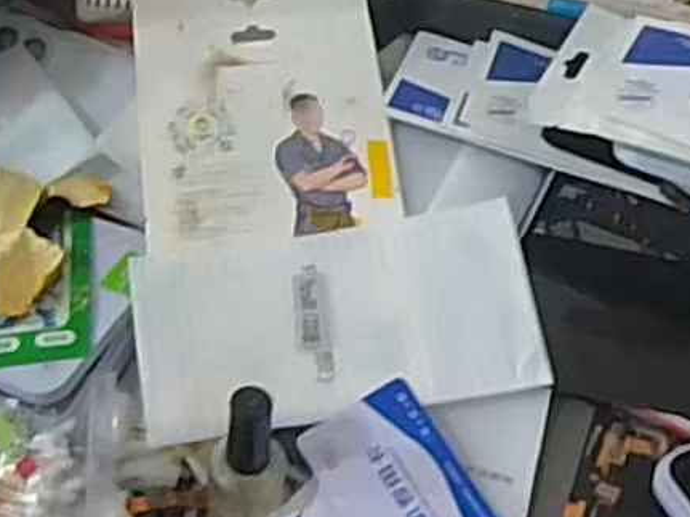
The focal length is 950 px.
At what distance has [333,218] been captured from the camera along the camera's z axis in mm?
439

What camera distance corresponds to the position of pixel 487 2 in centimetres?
49.3

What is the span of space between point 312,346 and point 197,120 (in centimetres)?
12.4

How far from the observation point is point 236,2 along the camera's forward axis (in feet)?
1.568

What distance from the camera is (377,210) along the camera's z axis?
0.441m

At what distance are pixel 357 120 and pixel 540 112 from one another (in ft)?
0.291

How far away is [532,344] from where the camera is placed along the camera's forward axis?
411 millimetres

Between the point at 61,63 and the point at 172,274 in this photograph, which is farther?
the point at 61,63

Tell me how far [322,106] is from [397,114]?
0.036m

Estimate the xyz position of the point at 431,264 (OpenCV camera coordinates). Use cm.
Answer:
(3.7, 0.3, 42.6)

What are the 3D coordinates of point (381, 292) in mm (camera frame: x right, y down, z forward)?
(16, 15, 424)

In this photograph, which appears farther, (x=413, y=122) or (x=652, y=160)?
(x=413, y=122)

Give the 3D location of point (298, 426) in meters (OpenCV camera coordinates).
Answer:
(-0.020, 0.071, 0.401)

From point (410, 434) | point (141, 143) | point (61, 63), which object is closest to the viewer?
point (410, 434)

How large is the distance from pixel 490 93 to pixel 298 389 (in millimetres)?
169

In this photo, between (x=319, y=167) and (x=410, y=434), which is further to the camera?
(x=319, y=167)

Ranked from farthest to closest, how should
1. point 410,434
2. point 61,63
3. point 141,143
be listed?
point 61,63, point 141,143, point 410,434

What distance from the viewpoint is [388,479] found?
39.3cm

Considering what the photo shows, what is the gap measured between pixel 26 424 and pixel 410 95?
0.777ft

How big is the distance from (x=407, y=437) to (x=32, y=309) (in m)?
0.170

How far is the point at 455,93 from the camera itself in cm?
46.5

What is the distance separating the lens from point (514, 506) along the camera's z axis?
0.394 m

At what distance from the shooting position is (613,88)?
413 millimetres
